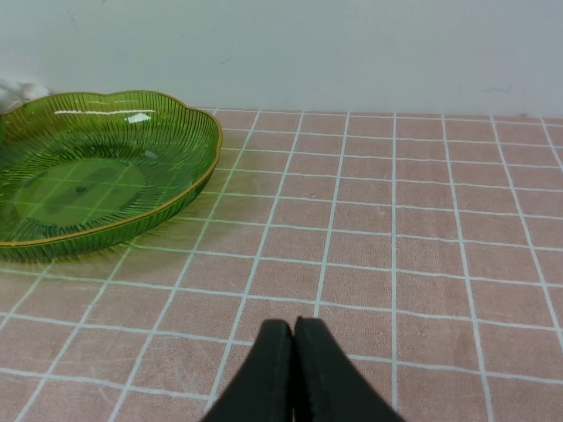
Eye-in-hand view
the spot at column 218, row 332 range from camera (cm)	31
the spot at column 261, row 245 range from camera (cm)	38
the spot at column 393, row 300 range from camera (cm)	33
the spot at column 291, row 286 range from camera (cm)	34
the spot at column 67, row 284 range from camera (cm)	35
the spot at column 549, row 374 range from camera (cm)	28
